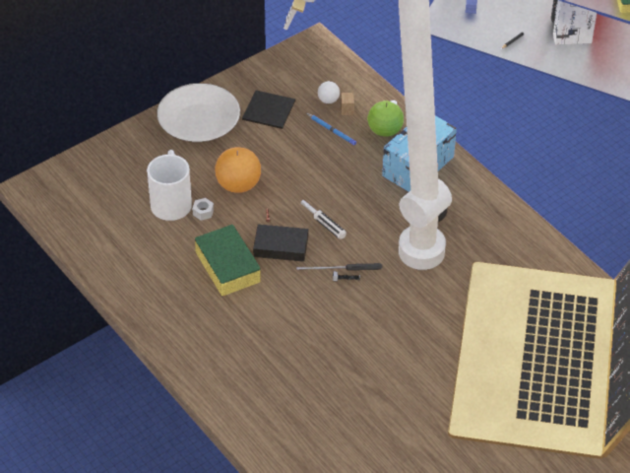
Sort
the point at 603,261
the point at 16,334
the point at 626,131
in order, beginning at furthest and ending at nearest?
the point at 626,131 > the point at 603,261 > the point at 16,334

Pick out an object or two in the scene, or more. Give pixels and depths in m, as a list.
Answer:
- plate (198,112): 3.169 m
- box (281,242): 2.937 m

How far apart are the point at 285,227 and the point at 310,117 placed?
0.29 meters

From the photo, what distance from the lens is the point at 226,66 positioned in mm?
3562

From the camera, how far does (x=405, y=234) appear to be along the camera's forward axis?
2.94 metres

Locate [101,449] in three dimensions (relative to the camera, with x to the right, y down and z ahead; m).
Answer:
(-0.441, 0.441, 3.637)

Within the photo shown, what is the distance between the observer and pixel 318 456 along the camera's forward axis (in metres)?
2.68

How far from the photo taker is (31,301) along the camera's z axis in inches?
143.06

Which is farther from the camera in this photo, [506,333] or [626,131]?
[626,131]

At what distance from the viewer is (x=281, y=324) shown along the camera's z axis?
285.0 cm

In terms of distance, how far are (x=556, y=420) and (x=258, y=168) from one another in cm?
68.7

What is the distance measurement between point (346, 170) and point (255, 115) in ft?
0.68

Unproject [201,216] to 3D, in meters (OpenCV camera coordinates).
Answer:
(-0.193, -0.034, 2.993)

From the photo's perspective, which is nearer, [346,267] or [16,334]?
[346,267]

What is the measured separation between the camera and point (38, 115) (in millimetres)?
3302

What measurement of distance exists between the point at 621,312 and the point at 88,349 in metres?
1.41

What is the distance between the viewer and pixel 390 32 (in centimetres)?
449.9

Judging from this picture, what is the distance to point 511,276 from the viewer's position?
2906 mm
